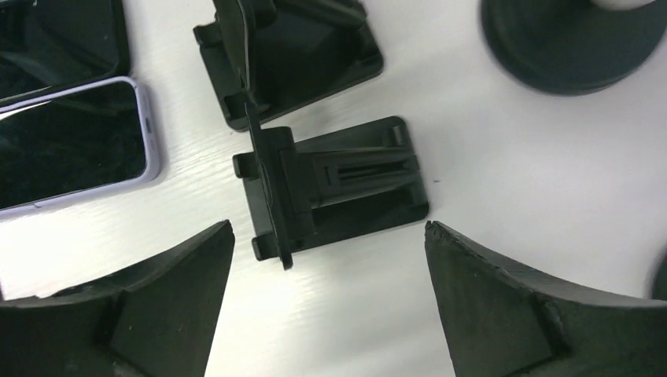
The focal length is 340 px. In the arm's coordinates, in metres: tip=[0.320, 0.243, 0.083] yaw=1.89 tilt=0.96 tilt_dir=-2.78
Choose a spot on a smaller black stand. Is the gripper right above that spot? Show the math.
Smaller black stand: at (334, 184)
Spot straight below the gripper: (336, 223)
Offset right in the picture: about 0.003 m
Offset up in the picture: about 0.020 m
Picture right, in the arm's axes = (cos(yaw), sin(yaw)) = (cos(1.89), sin(1.89)) = (-0.314, 0.949)
Picture up, in the arm's axes = (-sin(yaw), cos(yaw)) = (-0.949, -0.314)
Move = offset right * picture right + offset up * picture up = 0.003 * (-0.314, 0.949) + 0.020 * (-0.949, -0.314) = (-0.020, -0.003) m
New position = tip + move = (0.320, 0.243) + (-0.020, -0.003) = (0.300, 0.240) m
Length of the move = sqrt((-0.020)^2 + (-0.003)^2) = 0.02022 m
Lined up (within 0.02 m)? 0.02022 >= 0.02, so no
